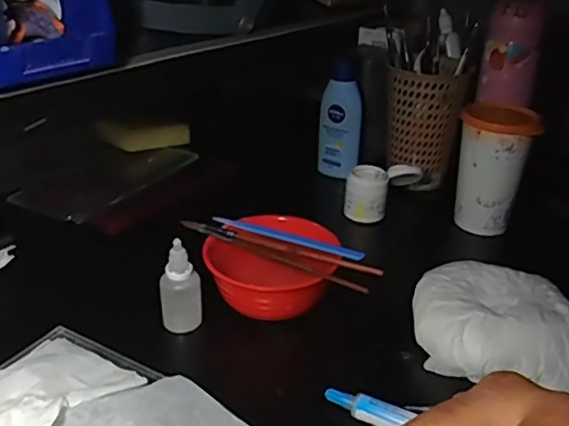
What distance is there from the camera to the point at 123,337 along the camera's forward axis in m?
0.593

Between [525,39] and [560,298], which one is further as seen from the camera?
[525,39]

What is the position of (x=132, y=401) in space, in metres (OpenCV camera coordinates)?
(-0.090, 0.112, 0.363)

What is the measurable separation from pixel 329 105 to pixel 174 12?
0.207 metres

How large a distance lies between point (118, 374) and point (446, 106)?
17.13 inches

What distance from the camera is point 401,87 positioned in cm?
64.1

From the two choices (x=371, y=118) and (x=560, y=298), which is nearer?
(x=560, y=298)

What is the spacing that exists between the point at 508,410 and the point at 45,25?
41.8 cm

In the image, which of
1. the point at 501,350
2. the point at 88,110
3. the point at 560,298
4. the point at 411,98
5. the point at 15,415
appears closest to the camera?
the point at 15,415

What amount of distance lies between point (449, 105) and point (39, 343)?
46.2 cm

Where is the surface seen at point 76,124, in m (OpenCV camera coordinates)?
(-0.247, -0.106, 0.712)

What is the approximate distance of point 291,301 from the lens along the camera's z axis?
1.484 feet

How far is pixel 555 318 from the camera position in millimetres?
430

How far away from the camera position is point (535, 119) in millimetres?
566

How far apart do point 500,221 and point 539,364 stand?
8.42 inches

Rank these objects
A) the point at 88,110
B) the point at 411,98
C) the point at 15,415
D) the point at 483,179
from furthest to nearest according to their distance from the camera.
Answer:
1. the point at 88,110
2. the point at 411,98
3. the point at 483,179
4. the point at 15,415

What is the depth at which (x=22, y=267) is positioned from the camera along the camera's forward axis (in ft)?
1.921

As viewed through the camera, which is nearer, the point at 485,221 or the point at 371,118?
the point at 485,221

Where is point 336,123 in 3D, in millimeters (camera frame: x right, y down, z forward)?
(61, -105, 691)

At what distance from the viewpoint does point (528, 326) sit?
416 millimetres

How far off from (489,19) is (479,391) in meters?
0.503

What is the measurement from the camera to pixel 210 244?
0.491 meters

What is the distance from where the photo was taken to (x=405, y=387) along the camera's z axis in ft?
1.441
